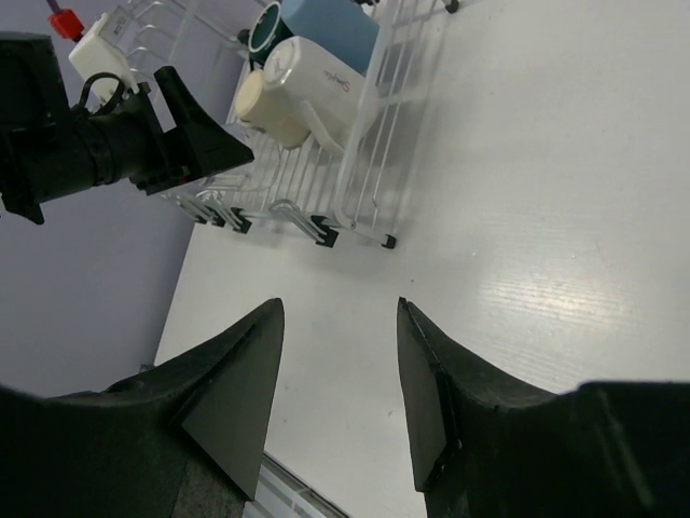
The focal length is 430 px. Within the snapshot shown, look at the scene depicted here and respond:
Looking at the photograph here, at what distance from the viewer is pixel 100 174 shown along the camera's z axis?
0.353 meters

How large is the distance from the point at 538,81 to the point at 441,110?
0.107 m

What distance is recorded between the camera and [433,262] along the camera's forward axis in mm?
431

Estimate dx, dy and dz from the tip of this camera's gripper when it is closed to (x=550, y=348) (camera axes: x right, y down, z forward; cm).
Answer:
(16.2, 5.4, 18.6)

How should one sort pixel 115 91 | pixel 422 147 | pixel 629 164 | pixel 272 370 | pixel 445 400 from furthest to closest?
pixel 422 147 > pixel 115 91 > pixel 629 164 > pixel 272 370 > pixel 445 400

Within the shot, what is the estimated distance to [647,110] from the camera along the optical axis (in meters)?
0.331

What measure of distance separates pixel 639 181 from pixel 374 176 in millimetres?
282

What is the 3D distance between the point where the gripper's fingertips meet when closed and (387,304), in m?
0.313

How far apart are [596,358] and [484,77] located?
302mm

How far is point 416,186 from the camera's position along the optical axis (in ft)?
1.552

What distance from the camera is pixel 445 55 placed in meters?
0.494

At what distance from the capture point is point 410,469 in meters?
0.390

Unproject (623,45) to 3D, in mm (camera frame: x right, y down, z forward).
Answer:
(230, -179, 357)

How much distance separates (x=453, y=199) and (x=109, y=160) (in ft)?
1.050

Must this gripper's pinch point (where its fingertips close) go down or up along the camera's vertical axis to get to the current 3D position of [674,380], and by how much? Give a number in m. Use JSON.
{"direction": "down", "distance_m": 0.064}

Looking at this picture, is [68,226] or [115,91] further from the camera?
[68,226]

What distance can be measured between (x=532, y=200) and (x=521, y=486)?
368mm

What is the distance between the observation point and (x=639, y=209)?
1.042 feet

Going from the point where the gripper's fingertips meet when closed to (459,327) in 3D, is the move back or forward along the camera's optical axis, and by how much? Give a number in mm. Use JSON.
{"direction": "forward", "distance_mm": 244}

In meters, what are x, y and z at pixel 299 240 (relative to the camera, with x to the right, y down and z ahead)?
(-0.075, -0.023, 0.592)

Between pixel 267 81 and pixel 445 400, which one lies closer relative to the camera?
pixel 445 400

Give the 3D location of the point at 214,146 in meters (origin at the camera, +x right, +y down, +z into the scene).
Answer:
(-0.137, -0.108, 0.415)

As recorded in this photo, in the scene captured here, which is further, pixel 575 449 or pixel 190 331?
pixel 190 331

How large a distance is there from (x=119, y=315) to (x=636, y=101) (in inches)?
32.74

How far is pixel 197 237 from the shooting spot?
0.806 meters

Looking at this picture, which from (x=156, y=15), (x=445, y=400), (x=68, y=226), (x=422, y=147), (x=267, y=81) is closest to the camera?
(x=445, y=400)

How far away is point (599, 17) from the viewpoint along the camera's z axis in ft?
1.238
